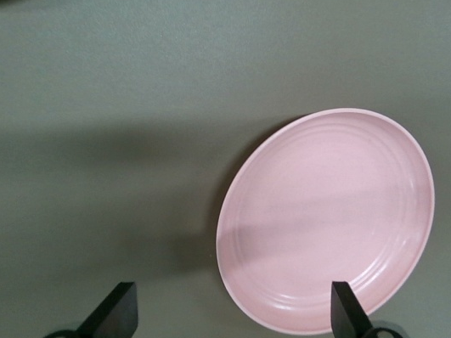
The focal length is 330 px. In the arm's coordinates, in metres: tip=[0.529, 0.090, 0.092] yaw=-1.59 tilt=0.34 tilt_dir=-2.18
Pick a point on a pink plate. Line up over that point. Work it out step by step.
Pink plate: at (329, 203)
Where the gripper would land: (205, 211)
Error right in the image ≈ 0.107 m
Error up in the image ≈ -0.008 m (measured parallel to the ground, though from here the point appears above the landing spot)
Image right, in the arm's axes = (cos(yaw), sin(yaw)) = (cos(-1.59), sin(-1.59)) = (-0.019, -1.000)
Image up, in the arm's axes = (-sin(yaw), cos(yaw)) = (1.000, -0.019)
Move = error right * image right + error up * image up = 0.107 * (-0.019, -1.000) + (-0.008) * (1.000, -0.019) = (-0.010, -0.107) m
Goal = tip + move = (0.529, 0.090) + (-0.010, -0.107) = (0.519, -0.017) m
Distance to move = sqrt((-0.010)^2 + (-0.107)^2) = 0.107 m
Already lined up (within 0.02 m)? 0.107 >= 0.02, so no
